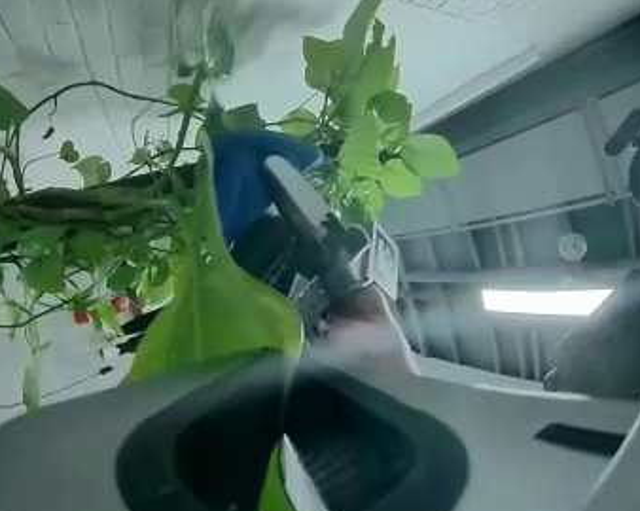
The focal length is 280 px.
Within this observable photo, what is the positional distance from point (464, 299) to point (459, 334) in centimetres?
51.7

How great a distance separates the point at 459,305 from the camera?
3307mm

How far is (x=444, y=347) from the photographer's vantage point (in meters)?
3.734

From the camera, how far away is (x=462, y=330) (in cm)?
337.7

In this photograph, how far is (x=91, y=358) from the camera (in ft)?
6.309

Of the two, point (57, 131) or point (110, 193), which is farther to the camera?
point (57, 131)

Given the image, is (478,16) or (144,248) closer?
(144,248)

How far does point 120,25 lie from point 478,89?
6.222 ft

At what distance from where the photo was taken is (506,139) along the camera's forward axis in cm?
190.4

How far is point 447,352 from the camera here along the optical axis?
371.2 centimetres

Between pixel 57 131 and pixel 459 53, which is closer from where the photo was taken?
pixel 57 131

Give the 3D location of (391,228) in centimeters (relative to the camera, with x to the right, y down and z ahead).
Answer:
(83.7, -31.0, 334.3)

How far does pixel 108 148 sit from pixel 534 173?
2572mm

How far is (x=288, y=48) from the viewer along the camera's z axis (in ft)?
2.215

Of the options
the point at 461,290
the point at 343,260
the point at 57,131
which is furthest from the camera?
the point at 461,290

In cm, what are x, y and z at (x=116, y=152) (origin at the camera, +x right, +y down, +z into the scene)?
(-78.8, -38.2, 89.1)

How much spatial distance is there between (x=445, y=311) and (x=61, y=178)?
3.853 m

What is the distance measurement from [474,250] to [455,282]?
0.466m

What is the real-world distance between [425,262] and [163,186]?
3501mm

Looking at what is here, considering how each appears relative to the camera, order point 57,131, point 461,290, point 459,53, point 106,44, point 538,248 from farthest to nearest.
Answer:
point 461,290, point 538,248, point 459,53, point 57,131, point 106,44

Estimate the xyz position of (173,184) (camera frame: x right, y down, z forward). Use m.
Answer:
(-0.250, -0.117, 0.435)

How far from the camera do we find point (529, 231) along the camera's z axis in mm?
2341

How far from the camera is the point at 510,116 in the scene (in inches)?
81.11
